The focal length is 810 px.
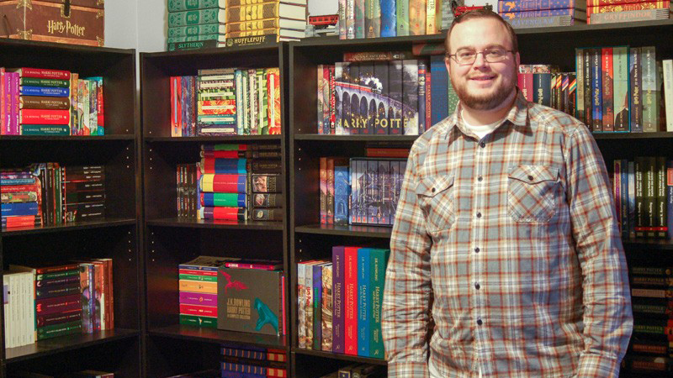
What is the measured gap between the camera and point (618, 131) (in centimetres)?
263

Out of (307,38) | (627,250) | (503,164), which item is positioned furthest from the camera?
(307,38)

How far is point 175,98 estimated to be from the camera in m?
3.49

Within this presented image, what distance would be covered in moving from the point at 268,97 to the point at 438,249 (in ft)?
4.27

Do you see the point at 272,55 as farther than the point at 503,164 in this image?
Yes

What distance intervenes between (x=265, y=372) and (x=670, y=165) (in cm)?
179

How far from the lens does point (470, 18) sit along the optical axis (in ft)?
7.13

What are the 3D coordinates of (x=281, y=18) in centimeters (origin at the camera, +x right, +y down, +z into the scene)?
(-22, -68, 325)

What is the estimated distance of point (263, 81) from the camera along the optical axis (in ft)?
10.7

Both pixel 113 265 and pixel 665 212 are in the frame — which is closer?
pixel 665 212

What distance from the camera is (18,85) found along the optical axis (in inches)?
122

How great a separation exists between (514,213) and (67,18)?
2018 millimetres

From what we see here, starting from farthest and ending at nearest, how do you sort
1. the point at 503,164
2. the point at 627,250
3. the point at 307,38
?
the point at 307,38 → the point at 627,250 → the point at 503,164

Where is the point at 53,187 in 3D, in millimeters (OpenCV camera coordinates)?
(-1134, -5, 3266)

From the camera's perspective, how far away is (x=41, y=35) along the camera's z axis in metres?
3.13

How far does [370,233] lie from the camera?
2.92m

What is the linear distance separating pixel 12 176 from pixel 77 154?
471 millimetres

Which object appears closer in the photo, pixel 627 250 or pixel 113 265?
pixel 627 250

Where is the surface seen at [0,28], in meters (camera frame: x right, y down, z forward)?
(-1.27, -0.61, 3.09)

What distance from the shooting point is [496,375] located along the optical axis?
2.10 m

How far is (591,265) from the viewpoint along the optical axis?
2.01 m

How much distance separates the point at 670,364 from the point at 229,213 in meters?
1.77

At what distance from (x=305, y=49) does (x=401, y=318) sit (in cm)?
126
